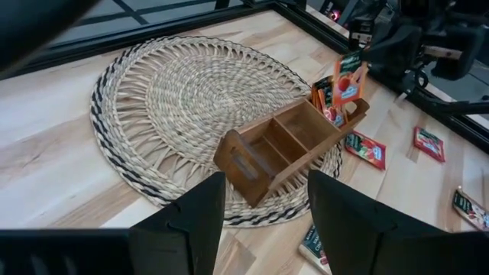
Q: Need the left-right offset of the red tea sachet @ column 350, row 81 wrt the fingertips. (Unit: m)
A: right: 0.136
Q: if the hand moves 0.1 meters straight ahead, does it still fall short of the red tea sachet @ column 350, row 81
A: Yep
